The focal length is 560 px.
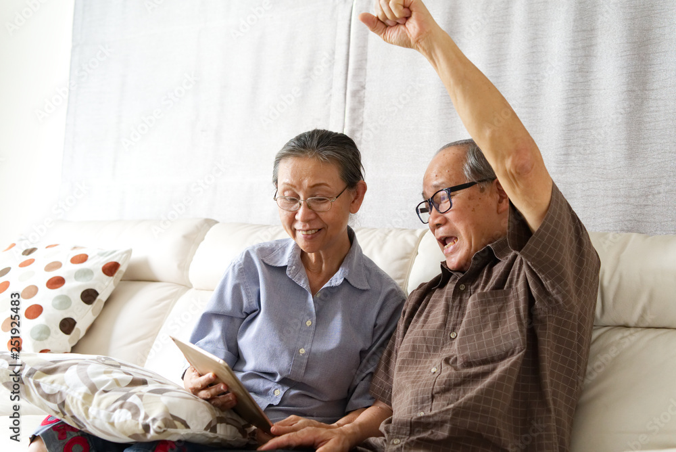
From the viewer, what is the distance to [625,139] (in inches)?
69.6

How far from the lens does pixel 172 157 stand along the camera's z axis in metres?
2.85

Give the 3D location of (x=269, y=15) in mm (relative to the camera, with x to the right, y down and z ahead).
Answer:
(-321, -983, 2615)

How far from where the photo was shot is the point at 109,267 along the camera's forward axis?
2174 millimetres

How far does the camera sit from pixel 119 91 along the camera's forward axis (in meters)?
3.08

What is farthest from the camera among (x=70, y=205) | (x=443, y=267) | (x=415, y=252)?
(x=70, y=205)

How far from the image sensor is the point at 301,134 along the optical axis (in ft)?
5.12

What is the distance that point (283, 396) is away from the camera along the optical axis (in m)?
1.44

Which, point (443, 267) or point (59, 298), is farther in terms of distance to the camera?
point (59, 298)

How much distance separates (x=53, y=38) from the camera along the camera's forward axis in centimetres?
326

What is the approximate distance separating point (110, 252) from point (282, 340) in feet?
3.59

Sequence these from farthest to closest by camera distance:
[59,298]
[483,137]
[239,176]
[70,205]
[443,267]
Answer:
[70,205], [239,176], [59,298], [443,267], [483,137]

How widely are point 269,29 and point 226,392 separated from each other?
6.09 ft

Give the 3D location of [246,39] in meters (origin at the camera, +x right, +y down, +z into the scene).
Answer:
(-0.44, -0.89, 2.68)

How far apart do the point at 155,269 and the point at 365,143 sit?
99 centimetres

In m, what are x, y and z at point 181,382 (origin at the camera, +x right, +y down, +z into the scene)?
(-0.52, 0.52, 1.87)

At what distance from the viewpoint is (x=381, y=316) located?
1529 millimetres

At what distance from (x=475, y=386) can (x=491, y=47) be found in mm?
1332

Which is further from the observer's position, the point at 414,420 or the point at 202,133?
the point at 202,133

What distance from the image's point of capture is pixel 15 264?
222cm

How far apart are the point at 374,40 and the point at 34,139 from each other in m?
2.13

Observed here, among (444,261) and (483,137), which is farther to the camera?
(444,261)

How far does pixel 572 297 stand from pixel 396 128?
1237mm
